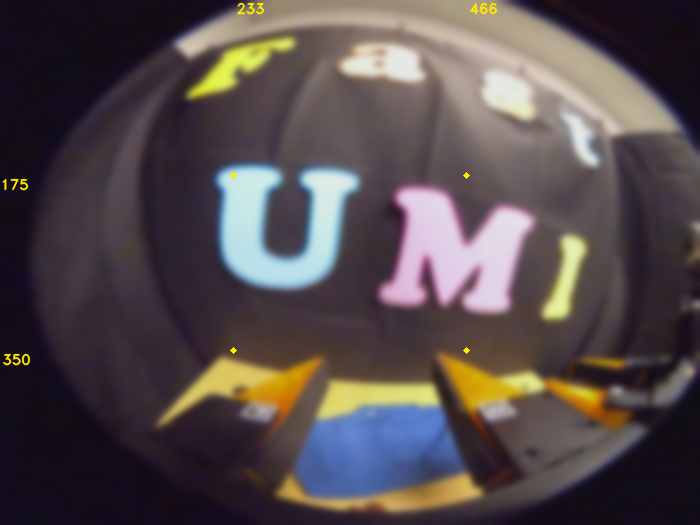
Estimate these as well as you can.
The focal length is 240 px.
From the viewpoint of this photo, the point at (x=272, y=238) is 51cm away.
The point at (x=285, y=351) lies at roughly 61cm from the camera.
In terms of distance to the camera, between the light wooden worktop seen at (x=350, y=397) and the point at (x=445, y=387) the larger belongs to the light wooden worktop seen at (x=350, y=397).
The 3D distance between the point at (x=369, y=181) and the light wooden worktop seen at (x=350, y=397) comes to 64cm.
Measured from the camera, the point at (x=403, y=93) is 42cm away.
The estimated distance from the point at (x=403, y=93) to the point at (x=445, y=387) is 64cm.
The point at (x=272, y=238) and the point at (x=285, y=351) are 36cm apart.
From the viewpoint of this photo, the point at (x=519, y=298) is 51cm away.
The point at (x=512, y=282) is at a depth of 50cm.
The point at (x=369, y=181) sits 48cm from the camera.
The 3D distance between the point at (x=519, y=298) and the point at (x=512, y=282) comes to 6cm.
